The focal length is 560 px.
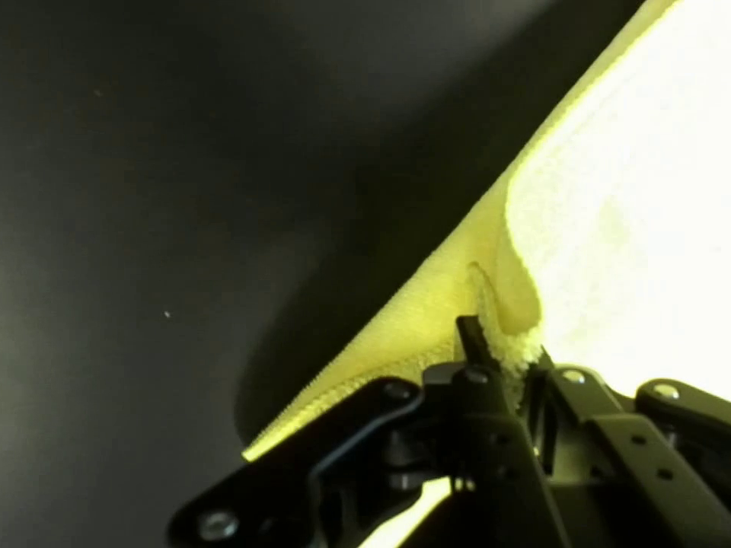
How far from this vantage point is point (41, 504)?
0.220 meters

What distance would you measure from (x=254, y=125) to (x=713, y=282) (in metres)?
0.196

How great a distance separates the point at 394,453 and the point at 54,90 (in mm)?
147

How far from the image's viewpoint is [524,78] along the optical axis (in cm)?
20.3

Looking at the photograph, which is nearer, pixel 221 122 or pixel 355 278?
pixel 221 122

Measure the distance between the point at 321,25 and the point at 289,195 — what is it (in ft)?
0.187

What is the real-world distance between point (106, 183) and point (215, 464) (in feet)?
0.389

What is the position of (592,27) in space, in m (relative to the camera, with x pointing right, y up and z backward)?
(0.084, 0.091, -0.202)

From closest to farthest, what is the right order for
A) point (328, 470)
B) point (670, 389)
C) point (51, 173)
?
point (328, 470) < point (670, 389) < point (51, 173)

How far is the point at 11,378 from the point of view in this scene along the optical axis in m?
0.201

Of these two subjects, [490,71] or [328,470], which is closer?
[328,470]

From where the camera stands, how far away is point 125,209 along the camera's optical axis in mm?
190

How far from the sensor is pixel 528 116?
209 millimetres

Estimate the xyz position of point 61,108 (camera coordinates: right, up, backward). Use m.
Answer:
(-0.092, 0.050, -0.176)

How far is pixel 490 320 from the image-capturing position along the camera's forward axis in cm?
15.8

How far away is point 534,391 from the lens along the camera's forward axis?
0.449ft

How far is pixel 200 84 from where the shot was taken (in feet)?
0.595
